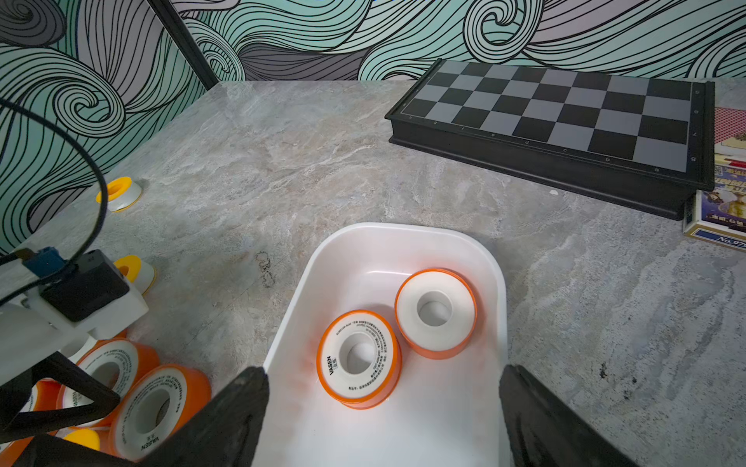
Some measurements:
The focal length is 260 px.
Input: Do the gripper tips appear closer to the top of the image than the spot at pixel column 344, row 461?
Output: Yes.
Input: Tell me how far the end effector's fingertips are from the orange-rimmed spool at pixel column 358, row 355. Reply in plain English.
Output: 0.148 m from the fingertips.
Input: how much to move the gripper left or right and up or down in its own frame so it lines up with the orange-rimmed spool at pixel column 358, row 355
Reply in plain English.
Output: It's 0.019 m left and 0.109 m down.
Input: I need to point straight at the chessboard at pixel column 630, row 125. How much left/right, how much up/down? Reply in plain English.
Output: Translate 0.282 m right and 0.055 m up.
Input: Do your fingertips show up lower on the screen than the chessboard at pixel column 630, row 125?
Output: Yes.
